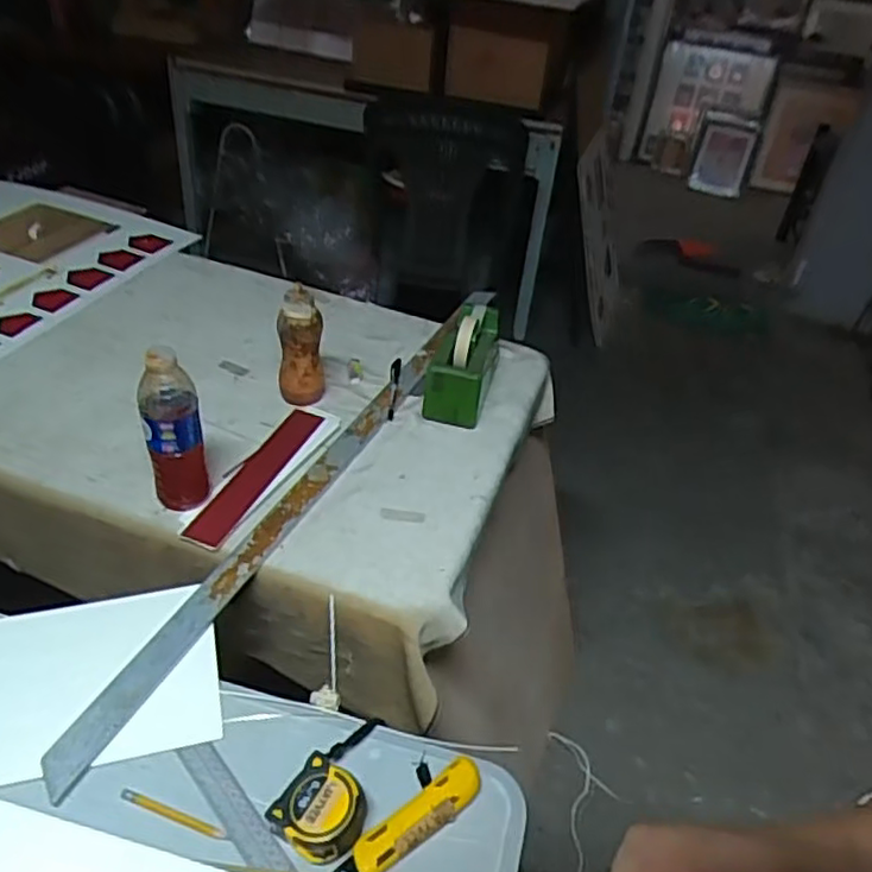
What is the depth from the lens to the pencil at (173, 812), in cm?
62.5
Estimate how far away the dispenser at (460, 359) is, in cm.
110.7
